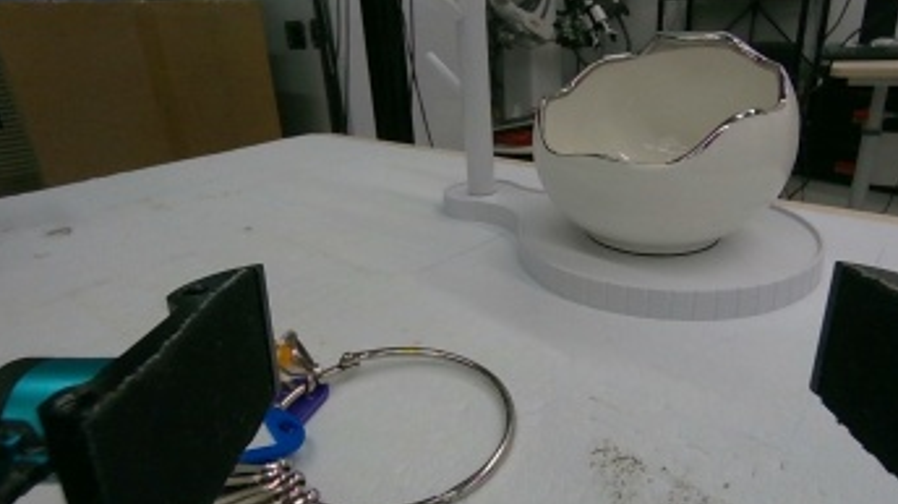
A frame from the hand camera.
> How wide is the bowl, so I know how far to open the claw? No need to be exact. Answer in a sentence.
The span of the bowl from edge to edge is 12 cm.
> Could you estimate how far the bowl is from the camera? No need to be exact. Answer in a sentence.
Seen from the camera, the bowl lies at a depth of 35 cm.
